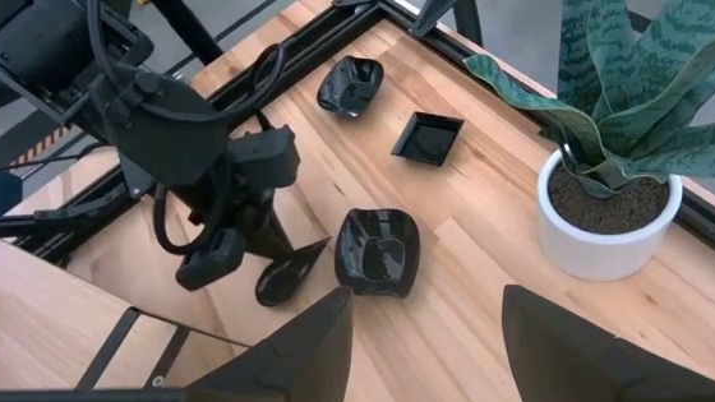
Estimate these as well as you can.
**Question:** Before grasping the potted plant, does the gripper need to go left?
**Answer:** no

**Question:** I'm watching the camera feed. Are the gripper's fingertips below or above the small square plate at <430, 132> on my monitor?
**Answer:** below

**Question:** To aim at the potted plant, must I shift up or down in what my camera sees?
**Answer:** up

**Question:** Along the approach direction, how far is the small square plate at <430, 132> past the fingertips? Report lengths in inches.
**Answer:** 14.7

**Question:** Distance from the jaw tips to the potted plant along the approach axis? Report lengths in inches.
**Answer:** 6.2

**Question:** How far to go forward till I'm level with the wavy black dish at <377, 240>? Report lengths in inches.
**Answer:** 10.3

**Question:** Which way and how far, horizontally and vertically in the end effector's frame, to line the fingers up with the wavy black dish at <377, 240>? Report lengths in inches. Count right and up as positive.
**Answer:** -1.0, -3.4

